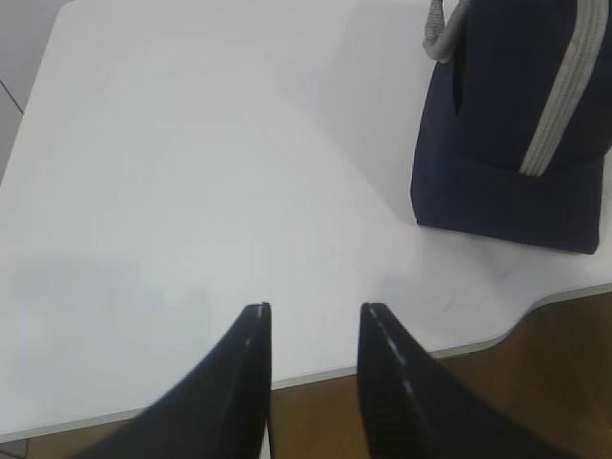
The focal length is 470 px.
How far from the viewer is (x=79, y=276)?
16.13 inches

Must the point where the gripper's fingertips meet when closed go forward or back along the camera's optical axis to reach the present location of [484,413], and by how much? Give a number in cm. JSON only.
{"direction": "back", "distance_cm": 4.8}

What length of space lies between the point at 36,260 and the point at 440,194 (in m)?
0.353

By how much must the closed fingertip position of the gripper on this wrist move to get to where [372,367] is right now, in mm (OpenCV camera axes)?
(11, -3, -19)

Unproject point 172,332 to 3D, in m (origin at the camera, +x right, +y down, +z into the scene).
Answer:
(-0.104, 0.092, 0.368)

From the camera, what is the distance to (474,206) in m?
0.340

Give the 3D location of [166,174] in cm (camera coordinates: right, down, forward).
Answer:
(-14.1, -4.1, 47.6)

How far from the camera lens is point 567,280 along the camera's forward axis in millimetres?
361

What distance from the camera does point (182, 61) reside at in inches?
23.56

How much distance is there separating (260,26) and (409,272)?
1.363ft

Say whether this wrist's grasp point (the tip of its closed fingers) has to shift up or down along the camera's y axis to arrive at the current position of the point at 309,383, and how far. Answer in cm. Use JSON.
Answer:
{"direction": "down", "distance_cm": 9.5}

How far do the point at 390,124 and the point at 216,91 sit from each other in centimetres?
21.0

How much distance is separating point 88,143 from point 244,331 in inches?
19.13

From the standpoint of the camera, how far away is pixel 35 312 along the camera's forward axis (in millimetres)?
392

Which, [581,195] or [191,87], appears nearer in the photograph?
[581,195]

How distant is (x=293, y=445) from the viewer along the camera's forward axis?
99.3 cm

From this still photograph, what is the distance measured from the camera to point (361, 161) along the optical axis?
0.460 meters

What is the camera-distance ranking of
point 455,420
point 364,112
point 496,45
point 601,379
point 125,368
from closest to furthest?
point 455,420 < point 496,45 < point 125,368 < point 364,112 < point 601,379

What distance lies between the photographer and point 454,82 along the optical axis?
30.9 cm

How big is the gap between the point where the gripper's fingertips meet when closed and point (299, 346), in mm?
240

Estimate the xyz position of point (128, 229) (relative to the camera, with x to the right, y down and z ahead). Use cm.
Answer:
(-16.4, 1.3, 43.8)

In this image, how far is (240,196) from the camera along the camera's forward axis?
448 millimetres

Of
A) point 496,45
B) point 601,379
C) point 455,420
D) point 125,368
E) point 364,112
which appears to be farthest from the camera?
point 601,379

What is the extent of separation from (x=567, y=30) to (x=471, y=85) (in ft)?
0.175

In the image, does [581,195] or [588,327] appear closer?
[581,195]

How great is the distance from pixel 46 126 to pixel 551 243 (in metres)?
0.530

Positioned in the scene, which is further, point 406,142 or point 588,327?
point 588,327
